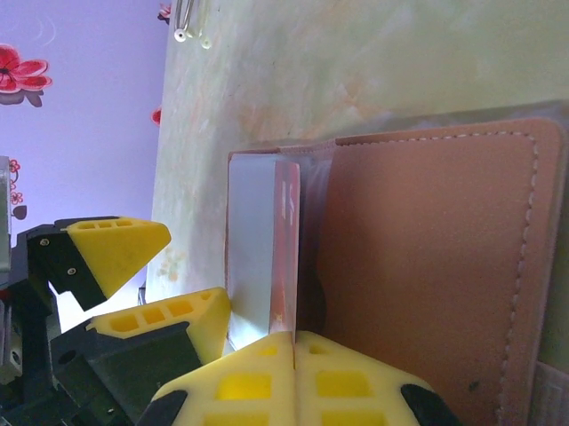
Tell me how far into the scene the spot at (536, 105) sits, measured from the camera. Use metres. ~0.063 m.
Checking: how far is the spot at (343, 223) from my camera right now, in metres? ~0.104 m.
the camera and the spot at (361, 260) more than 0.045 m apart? Yes.
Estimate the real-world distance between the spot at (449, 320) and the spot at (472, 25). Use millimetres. ~64 mm.
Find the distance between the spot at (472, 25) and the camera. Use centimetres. ~7.5 cm.
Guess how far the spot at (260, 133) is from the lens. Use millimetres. ~178 mm.
